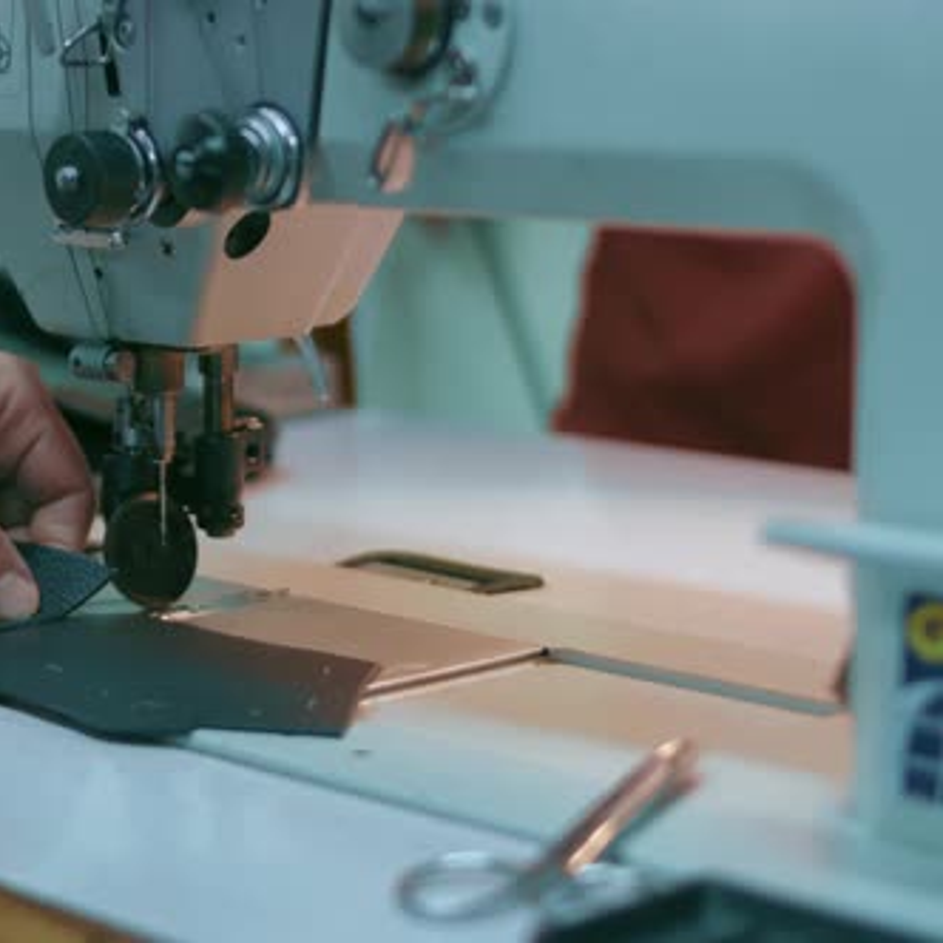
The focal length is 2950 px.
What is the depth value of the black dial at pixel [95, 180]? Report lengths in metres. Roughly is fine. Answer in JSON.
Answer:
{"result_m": 0.91}
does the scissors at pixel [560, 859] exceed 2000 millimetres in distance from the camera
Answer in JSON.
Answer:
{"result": false}
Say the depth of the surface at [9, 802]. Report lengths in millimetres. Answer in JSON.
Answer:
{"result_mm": 837}
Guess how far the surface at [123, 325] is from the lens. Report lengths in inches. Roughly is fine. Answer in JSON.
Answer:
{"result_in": 38}
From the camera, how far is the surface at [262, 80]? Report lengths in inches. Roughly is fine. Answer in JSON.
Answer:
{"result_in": 35}
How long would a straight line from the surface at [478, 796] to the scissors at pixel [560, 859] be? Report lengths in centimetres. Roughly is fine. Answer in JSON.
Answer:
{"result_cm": 6}
